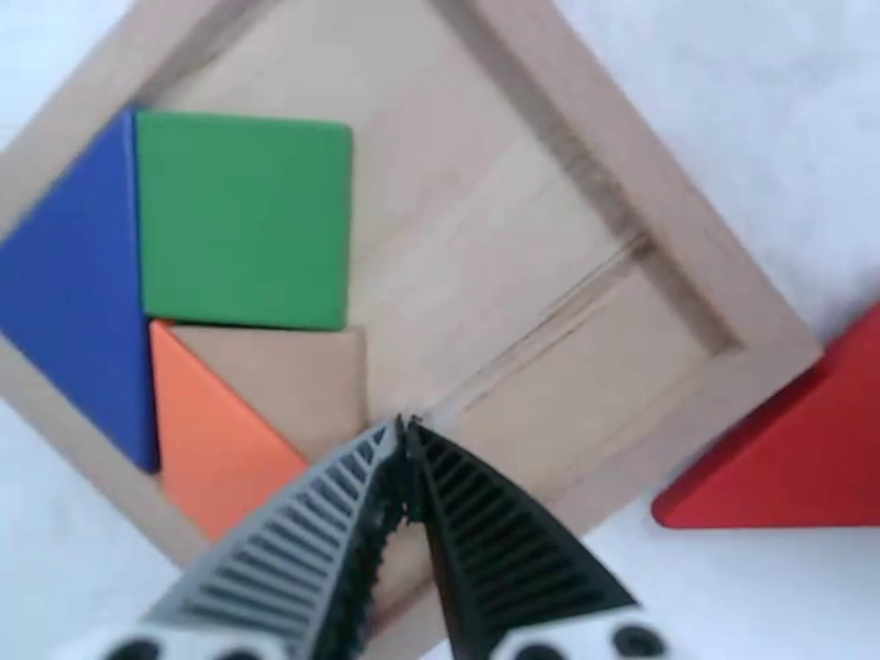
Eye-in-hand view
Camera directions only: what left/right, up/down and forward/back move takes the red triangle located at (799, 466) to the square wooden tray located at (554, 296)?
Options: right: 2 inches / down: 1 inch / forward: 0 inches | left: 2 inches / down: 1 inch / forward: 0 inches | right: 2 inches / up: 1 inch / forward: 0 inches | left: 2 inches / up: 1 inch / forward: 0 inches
left: 2 inches / up: 1 inch / forward: 0 inches
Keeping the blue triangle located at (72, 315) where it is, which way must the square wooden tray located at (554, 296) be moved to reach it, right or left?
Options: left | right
left
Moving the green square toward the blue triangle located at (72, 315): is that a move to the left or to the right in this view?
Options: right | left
left
